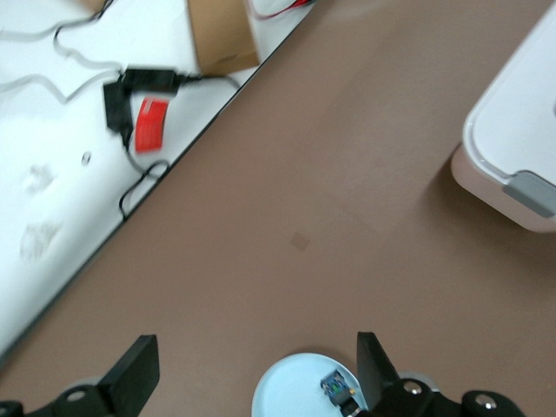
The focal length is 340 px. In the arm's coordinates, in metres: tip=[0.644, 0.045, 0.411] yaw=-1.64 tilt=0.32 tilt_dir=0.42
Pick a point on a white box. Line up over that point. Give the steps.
White box: at (505, 160)
Going straight down, the gripper lands at: (314, 295)
Offset right in the image ≈ 0.257 m
Offset up in the image ≈ 0.172 m
Image right, in the arm's axes = (cos(yaw), sin(yaw)) = (cos(-1.64), sin(-1.64)) = (-0.069, -0.998)
Image up, in the arm's axes = (-sin(yaw), cos(yaw)) = (0.998, -0.069)
Move = offset right · image right + offset up · image up = 0.257 · (-0.069, -0.998) + 0.172 · (0.998, -0.069) = (0.154, -0.268) m
Goal = tip + move = (0.644, 0.045) + (0.154, -0.268) = (0.798, -0.223) m
Length of the move = √(0.154² + (-0.268)²) = 0.309 m
Lined up before moving (within 0.02 m)? 0.309 ≥ 0.02, so no
